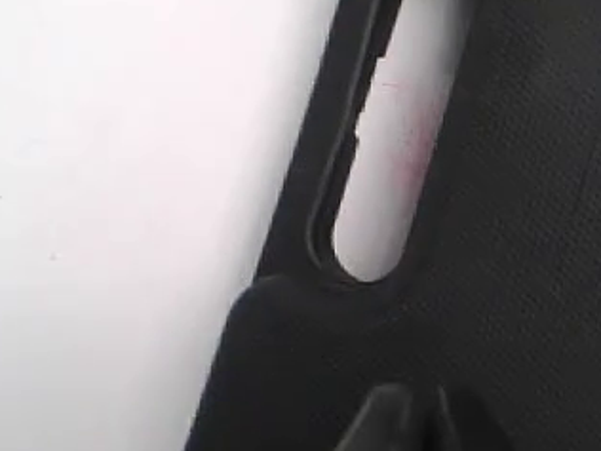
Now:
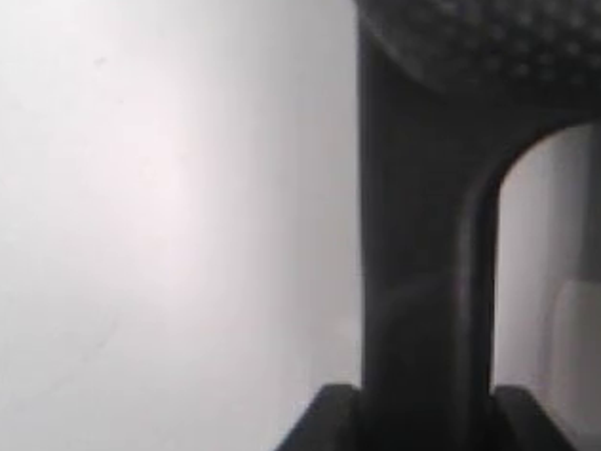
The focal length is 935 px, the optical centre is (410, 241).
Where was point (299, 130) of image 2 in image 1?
out of view
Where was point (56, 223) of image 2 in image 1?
out of view
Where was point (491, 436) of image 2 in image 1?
on the gripper
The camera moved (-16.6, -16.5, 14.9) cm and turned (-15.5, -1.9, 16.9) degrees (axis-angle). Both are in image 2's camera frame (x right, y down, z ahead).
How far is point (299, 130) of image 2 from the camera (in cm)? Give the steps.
In image 1: out of view, so can't triangulate
Depth ≈ 12.4 cm
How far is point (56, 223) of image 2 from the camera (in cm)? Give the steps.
In image 1: out of view, so can't triangulate
Depth ≈ 13.1 cm
